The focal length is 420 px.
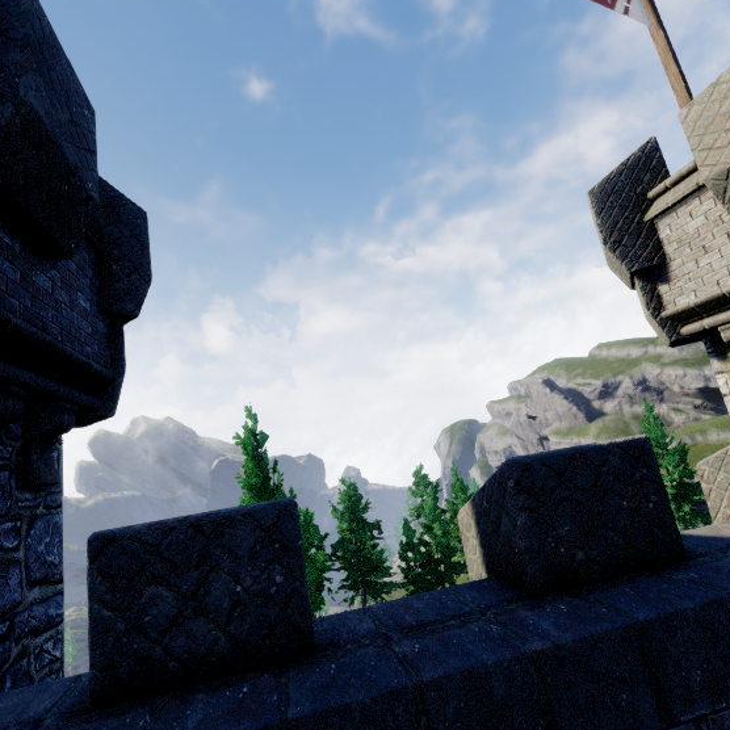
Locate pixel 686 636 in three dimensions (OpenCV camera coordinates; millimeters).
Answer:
(1915, 1625, 2627)

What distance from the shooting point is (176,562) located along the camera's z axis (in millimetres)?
2700

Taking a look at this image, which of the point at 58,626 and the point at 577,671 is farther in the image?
the point at 58,626

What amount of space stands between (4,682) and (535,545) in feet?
15.1

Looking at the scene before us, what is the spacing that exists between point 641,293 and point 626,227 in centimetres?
121

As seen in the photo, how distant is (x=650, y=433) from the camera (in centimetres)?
3723

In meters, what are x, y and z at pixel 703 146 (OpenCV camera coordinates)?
(4.76, -3.09, 6.14)

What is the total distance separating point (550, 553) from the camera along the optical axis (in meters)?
3.23

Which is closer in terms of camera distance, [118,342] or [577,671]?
[577,671]

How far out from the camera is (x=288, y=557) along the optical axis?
112 inches

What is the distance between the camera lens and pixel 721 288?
6.62 m

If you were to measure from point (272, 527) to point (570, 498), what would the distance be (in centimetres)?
229

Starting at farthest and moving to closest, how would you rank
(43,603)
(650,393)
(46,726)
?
(650,393) > (43,603) > (46,726)

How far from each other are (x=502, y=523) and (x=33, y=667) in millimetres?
4627

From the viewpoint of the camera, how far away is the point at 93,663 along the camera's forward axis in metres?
2.48

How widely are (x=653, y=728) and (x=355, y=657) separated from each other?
171 cm

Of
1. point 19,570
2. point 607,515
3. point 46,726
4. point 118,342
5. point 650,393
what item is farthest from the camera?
point 650,393

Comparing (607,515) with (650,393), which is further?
(650,393)

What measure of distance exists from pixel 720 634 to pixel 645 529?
0.83 m

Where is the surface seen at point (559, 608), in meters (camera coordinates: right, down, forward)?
(1.30, 1.63, 2.89)

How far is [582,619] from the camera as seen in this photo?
269cm

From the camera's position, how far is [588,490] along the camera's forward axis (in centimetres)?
341

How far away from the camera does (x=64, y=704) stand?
100 inches
